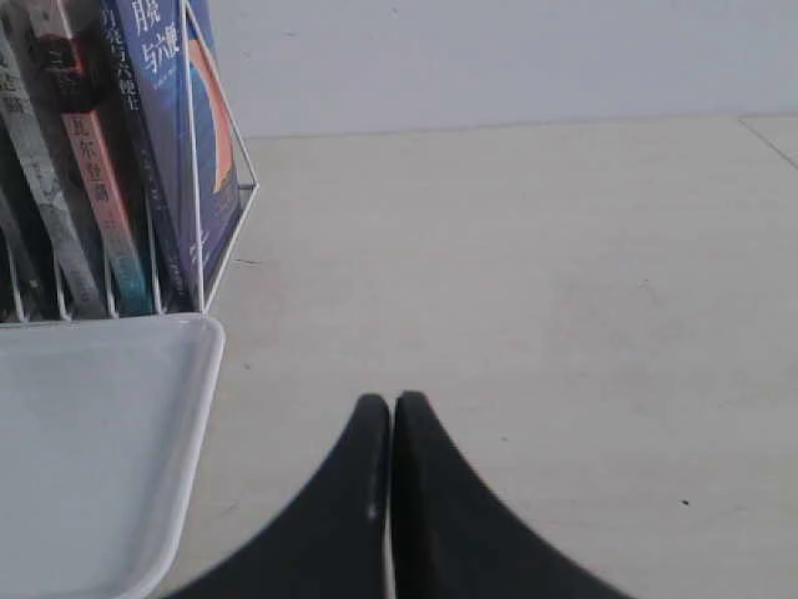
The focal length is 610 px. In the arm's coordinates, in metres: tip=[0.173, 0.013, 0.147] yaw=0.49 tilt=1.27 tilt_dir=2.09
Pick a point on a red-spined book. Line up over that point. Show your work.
Red-spined book: pixel (67, 30)
Spot straight below the gripper: below the picture
Error right in the picture ≈ -0.166 m
Error up in the picture ≈ 0.252 m
Picture right, in the arm's axes = (cos(yaw), sin(yaw)) = (cos(0.49), sin(0.49)) = (0.882, 0.471)
Picture up, in the arm's axes = (-sin(yaw), cos(yaw)) = (-0.471, 0.882)
Move = error right × picture right + error up × picture up = -0.166 × (0.882, 0.471) + 0.252 × (-0.471, 0.882) = (-0.265, 0.144) m
New position = tip + move = (0.173, 0.013) + (-0.265, 0.144) = (-0.092, 0.157) m
Distance to move = √((-0.265)² + 0.144²) = 0.302 m
Lined up to begin with (within 0.02 m)? 0.302 ≥ 0.02, so no
